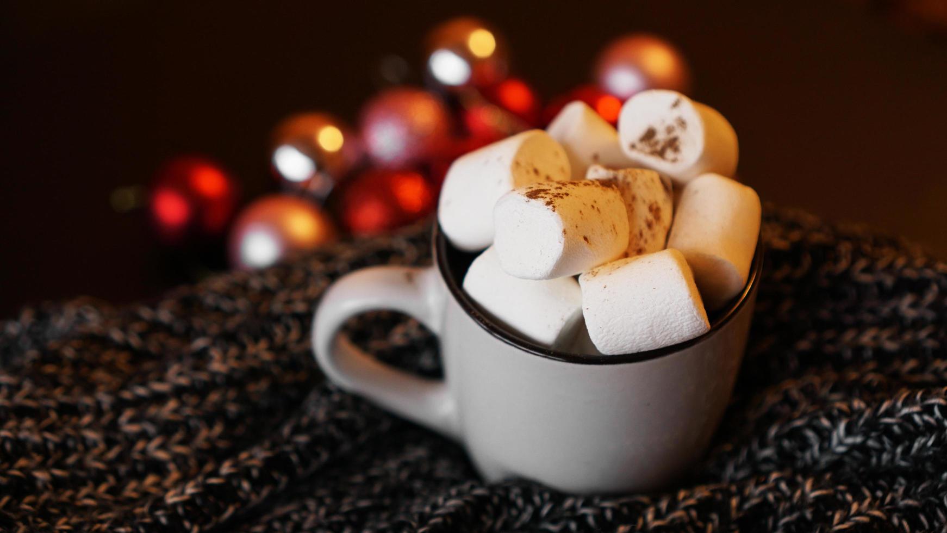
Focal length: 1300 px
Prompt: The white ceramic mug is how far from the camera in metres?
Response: Depth: 0.339 m.

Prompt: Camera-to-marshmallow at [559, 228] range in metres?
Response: The camera is 0.321 m from the marshmallow at [559, 228].

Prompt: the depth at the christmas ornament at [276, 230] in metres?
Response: Its depth is about 0.509 m.

